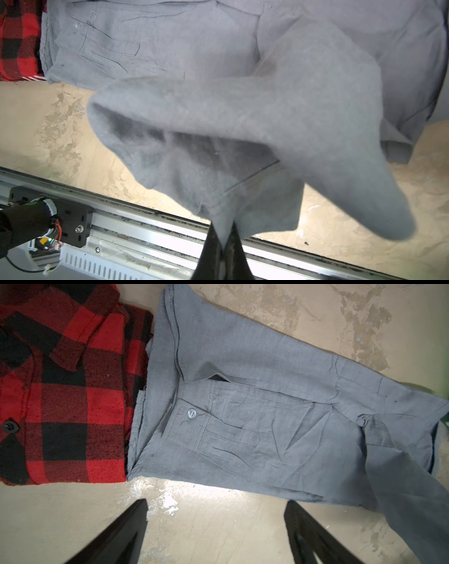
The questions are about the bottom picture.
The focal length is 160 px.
the folded red-and-black plaid shirt near <61, 393> L/R of the jaws: left
Cam view up-or-down from the tool axis for the folded red-and-black plaid shirt near <61, 393>: up
